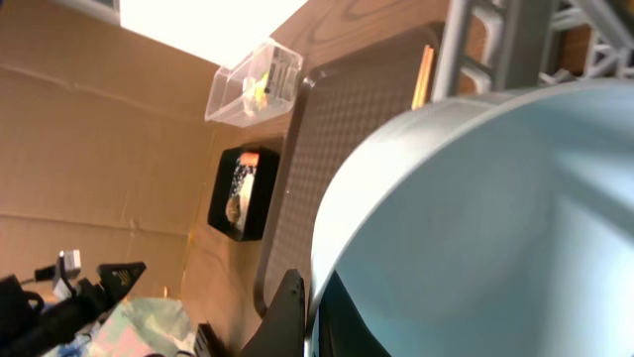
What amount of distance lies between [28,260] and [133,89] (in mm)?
568

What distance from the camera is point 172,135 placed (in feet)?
3.484

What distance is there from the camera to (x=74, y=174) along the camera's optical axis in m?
0.932

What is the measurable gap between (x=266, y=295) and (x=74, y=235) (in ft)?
2.456

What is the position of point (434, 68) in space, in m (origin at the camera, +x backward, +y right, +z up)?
(-0.323, 0.121, 0.109)

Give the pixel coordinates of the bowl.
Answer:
[495, 218]

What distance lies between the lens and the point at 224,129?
39.66 inches

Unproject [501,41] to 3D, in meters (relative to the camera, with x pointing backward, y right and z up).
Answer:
(-0.197, 0.116, 0.084)

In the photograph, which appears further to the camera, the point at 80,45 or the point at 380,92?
the point at 80,45

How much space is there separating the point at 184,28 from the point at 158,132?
0.338 metres

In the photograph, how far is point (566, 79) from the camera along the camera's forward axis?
0.680 feet

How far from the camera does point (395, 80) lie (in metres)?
0.367

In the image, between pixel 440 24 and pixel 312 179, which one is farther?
pixel 312 179

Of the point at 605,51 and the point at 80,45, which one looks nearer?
the point at 605,51

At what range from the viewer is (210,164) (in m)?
1.097

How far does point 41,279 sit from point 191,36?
726mm

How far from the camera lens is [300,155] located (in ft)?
1.735

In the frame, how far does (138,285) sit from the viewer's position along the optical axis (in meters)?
1.018
